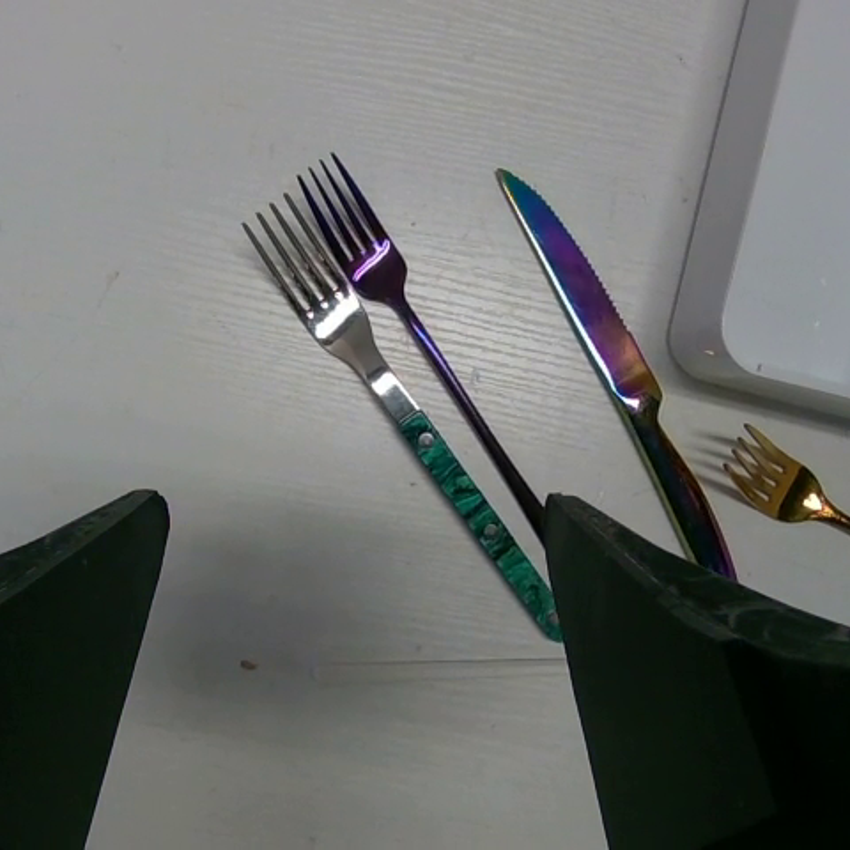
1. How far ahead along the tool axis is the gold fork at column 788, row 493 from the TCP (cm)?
Around 9.0 cm forward.
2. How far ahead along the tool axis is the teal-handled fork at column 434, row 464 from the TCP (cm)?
Around 8.8 cm forward.
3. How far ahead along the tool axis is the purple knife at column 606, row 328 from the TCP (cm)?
Around 14.0 cm forward.
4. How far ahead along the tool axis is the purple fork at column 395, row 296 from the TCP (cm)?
Around 14.4 cm forward.
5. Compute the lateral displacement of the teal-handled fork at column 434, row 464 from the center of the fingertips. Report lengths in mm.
About 28 mm to the right, I think.
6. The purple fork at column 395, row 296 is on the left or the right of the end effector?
The answer is right.
